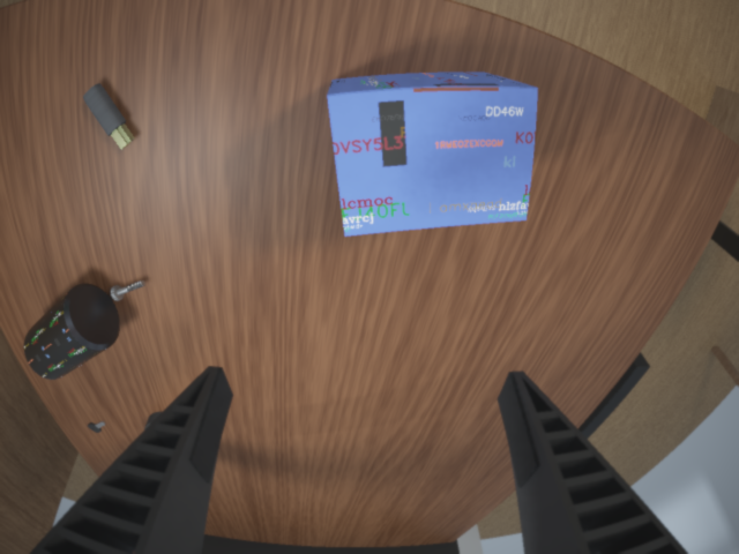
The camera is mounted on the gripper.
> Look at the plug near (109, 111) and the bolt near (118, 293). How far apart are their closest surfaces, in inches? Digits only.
4.8
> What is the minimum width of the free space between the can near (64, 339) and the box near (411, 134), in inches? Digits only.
9.9
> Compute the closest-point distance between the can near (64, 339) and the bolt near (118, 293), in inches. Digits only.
0.5
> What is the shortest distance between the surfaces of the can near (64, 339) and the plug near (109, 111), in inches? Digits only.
5.5
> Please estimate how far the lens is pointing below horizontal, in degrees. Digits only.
55
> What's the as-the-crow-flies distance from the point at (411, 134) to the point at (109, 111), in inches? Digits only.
8.4
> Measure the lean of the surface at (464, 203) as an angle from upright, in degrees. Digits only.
90
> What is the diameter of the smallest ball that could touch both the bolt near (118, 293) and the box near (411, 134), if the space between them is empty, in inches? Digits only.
7.9
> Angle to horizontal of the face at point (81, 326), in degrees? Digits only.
89
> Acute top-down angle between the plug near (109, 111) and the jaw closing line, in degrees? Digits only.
62
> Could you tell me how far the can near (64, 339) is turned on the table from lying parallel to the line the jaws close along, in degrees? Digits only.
28
